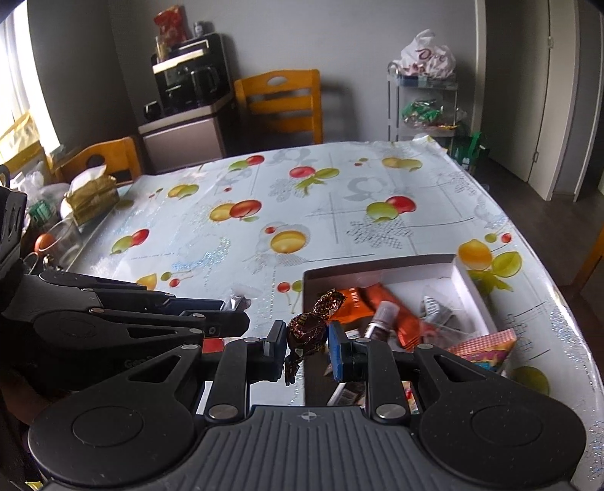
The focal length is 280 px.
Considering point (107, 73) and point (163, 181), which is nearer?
point (163, 181)

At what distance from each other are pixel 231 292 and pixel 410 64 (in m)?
1.270

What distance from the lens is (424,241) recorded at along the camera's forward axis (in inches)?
15.51

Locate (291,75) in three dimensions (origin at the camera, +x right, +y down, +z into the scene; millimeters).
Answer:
(-58, -846, 1230)

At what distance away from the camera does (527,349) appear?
230 mm

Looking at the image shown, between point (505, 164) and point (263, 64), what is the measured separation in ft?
7.245

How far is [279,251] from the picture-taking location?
0.422 metres

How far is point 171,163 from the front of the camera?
4.084 ft

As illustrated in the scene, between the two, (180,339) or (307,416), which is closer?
(307,416)

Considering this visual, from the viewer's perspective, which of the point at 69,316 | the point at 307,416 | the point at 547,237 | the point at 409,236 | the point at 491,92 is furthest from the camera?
the point at 491,92

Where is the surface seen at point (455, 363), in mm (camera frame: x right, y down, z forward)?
(47, 36, 72)

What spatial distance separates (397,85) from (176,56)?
3.610 feet

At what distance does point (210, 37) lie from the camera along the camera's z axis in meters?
1.100

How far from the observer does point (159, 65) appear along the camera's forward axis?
110.2cm

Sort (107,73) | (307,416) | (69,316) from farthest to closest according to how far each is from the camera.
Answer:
(107,73) → (69,316) → (307,416)

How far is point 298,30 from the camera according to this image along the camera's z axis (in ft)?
3.730

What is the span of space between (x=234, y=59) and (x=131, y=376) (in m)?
1.592

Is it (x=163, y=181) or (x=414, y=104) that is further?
(x=414, y=104)

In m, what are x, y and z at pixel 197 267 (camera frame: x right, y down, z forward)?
(-0.161, 0.032, 0.419)

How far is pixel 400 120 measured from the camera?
51.61 inches

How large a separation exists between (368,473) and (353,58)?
1.577 m

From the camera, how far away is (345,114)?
143.1cm

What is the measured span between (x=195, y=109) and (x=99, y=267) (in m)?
0.925
